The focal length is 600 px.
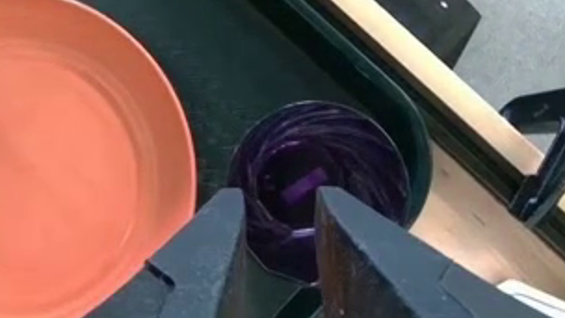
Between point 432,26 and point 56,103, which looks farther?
point 432,26

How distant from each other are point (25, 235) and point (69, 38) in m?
0.14

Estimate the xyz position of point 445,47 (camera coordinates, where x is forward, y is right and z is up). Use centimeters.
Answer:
(78.2, 20.7, 14.4)

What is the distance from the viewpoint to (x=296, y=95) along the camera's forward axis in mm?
411

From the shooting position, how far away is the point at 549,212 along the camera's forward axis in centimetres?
40.9

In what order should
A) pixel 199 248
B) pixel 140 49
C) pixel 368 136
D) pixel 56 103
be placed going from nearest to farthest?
pixel 199 248 < pixel 368 136 < pixel 140 49 < pixel 56 103

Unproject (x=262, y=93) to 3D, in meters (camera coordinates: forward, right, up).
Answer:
(0.410, -0.014, 0.045)

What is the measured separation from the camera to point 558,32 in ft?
4.28

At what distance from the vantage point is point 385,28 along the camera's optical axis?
1.343 feet

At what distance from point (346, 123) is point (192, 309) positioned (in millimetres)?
248

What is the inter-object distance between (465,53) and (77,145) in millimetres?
1058

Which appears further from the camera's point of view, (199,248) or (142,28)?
(142,28)

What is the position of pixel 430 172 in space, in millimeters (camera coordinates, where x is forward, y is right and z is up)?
(398, 94, -7)

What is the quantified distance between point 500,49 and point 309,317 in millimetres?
1057

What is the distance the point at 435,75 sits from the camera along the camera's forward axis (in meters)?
0.41

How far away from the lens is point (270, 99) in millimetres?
410

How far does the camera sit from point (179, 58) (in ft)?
1.33

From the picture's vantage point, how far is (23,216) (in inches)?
15.50

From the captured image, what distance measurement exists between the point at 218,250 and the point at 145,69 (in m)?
0.31

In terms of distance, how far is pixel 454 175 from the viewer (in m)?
0.42

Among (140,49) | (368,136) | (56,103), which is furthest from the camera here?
(56,103)

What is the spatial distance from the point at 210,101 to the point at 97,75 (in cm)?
7.8
